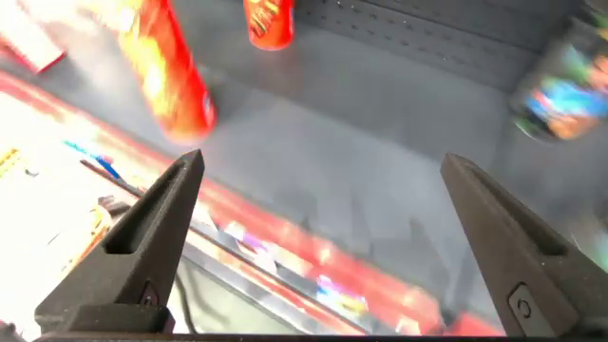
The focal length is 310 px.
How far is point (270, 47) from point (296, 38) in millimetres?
47

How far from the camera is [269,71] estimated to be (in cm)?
45.1

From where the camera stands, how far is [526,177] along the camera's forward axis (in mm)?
351

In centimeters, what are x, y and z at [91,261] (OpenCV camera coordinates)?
(-5.0, 2.2, 7.3)

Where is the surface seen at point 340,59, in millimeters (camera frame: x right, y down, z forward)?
(55, -162, 453)

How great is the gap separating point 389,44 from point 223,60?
9.65 inches

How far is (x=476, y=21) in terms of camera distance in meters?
0.385

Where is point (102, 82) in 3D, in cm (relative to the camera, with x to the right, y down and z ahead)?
(-28.9, -12.7, 44.4)

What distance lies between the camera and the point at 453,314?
0.906 ft

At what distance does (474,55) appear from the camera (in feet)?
1.353

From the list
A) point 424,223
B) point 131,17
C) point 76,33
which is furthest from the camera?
point 76,33

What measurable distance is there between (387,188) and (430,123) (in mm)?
115

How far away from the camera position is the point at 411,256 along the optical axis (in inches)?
12.04

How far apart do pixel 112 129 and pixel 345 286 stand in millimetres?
344

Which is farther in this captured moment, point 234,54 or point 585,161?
point 234,54

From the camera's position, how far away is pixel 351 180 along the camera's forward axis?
14.05 inches

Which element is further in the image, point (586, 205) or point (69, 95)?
point (69, 95)

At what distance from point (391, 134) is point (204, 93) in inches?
9.18

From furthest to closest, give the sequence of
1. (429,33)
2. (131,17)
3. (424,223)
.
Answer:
(429,33)
(424,223)
(131,17)

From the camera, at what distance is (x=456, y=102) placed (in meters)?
0.411

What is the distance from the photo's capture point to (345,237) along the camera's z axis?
0.318 metres
